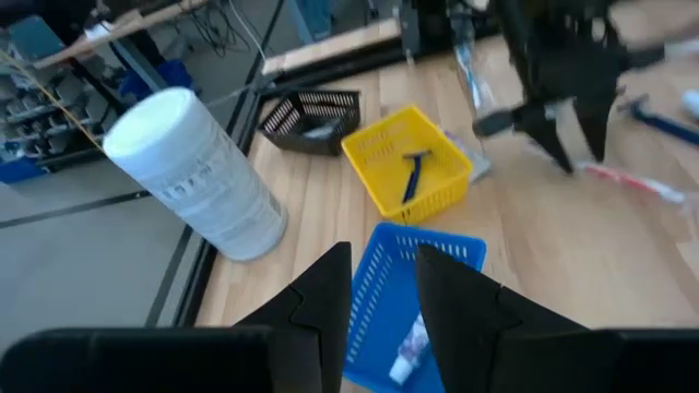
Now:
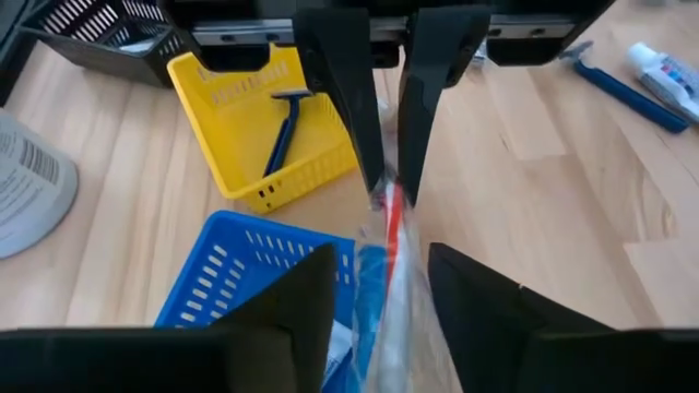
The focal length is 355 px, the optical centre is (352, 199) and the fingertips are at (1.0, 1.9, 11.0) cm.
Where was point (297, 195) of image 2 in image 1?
[422, 218]
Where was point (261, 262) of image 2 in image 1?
[402, 258]
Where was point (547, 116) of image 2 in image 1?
[611, 154]
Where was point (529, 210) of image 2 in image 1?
[594, 222]
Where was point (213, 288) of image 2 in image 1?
[375, 275]
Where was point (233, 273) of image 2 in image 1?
[387, 265]
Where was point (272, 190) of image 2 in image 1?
[409, 213]
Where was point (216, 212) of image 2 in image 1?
[379, 224]
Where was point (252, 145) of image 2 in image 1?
[392, 187]
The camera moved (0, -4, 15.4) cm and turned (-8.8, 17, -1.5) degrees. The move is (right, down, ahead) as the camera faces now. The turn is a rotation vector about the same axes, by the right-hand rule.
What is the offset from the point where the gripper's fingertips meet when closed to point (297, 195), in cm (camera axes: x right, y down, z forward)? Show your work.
Same point in image 1: (422, 218)
Lens distortion: small
Without the rotation = (422, 218) rotated by (8.8, -17, 1.5) degrees = (316, 163)
Disparity in y = 163 - 195 = -32 px
Pixels from centre = 163 - 199 = -36 px
Depth = (focal length · move down - pixels from centre · move ahead) / disparity = (355 · (-4) - (-36) · 15.4) / (-32) = (-1420 - (-554.4)) / (-32) = -865.6 / (-32) = 27.1 cm
Right of the camera = (x - centre x) · depth / focal length = (297 - 352) · 27.1 / 355 = -4.2 cm
Down from the camera = (y - centre y) · depth / focal length = (195 - 199) · 27.1 / 355 = -0.3 cm
Offset = (right, down, depth) - fingertips = (-4.2, -0.3, 27.1) - (1.0, 1.9, 11.0) = (-5.2, -2.2, 16.1) cm
Is that point where the fingertips would close? no
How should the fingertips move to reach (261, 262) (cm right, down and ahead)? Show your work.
Same point in image 1: (402, 258)
Lens distortion: small
Without the rotation = (402, 258) rotated by (8.8, -17, 1.5) degrees = (295, 203)
Disparity in y = 203 - 262 = -59 px
Pixels from centre = 203 - 199 = 4 px
Depth = (focal length · move down - pixels from centre · move ahead) / disparity = (355 · (-4) - 4 · 15.4) / (-59) = (-1420 - 61.6) / (-59) = -1481.6 / (-59) = 25.1 cm
Right of the camera = (x - centre x) · depth / focal length = (261 - 352) · 25.1 / 355 = -6.4 cm
Down from the camera = (y - centre y) · depth / focal length = (262 - 199) · 25.1 / 355 = 4.5 cm
Offset = (right, down, depth) - fingertips = (-6.4, 4.5, 25.1) - (1.0, 1.9, 11.0) = (-7.4, 2.6, 14.1) cm
Is that point where the fingertips would close? no
